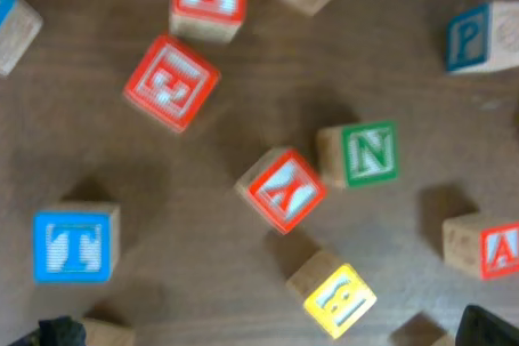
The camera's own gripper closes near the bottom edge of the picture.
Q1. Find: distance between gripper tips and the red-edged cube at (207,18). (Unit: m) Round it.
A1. Around 0.13 meters

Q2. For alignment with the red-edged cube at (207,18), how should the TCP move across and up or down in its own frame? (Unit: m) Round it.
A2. Left by 0.02 meters and up by 0.07 meters

